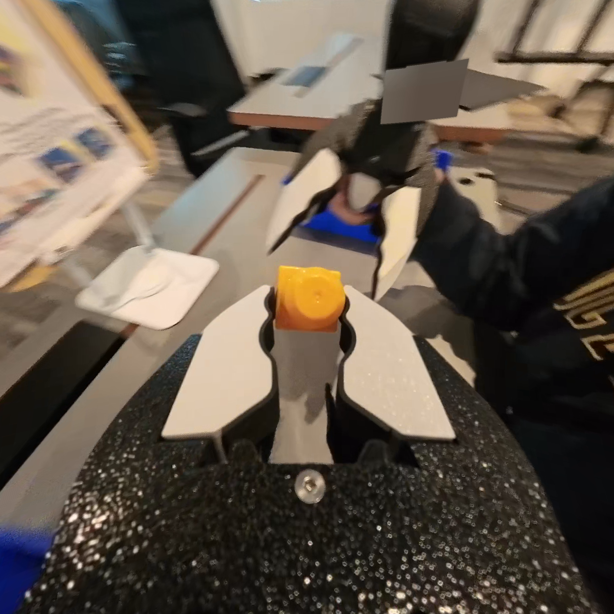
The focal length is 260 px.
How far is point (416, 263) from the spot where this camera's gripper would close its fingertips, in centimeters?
40.4

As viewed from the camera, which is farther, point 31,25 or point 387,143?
point 31,25

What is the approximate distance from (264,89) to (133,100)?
317.7 centimetres

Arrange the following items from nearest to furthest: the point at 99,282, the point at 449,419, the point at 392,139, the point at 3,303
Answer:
1. the point at 449,419
2. the point at 392,139
3. the point at 99,282
4. the point at 3,303

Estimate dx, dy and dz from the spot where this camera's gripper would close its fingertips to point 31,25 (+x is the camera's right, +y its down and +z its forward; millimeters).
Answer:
(-331, -329, 165)

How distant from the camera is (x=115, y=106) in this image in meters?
0.396

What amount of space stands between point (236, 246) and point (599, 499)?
570mm

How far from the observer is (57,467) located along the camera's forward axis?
0.319 metres

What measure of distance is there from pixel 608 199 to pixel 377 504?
0.355 m

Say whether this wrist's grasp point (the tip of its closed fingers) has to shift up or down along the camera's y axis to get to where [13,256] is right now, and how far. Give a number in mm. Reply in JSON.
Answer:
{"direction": "up", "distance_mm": 46}

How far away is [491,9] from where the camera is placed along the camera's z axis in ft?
7.984

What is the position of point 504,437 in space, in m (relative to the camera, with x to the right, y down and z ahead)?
(0.048, 0.032, 0.062)

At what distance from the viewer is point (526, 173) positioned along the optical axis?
6.126ft

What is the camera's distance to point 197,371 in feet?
0.259

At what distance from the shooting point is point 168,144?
2.577 metres

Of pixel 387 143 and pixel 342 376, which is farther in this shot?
pixel 387 143

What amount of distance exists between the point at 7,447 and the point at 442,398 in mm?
526

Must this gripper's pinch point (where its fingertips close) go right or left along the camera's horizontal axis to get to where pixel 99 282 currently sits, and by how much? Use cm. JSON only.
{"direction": "left", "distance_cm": 40.4}

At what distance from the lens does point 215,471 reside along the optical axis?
2.04 inches

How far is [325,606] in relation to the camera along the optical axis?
3.7cm

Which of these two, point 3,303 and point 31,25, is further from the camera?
point 3,303

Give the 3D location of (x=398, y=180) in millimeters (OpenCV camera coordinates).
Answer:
(75, -103, 211)

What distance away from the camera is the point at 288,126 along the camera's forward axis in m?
0.748

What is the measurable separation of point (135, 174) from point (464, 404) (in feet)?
1.706

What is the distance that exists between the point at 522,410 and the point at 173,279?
0.554 metres

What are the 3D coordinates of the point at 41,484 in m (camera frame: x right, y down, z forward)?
(-0.317, 0.213, 0.308)

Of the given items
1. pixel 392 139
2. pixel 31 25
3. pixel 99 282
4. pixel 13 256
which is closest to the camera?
pixel 392 139
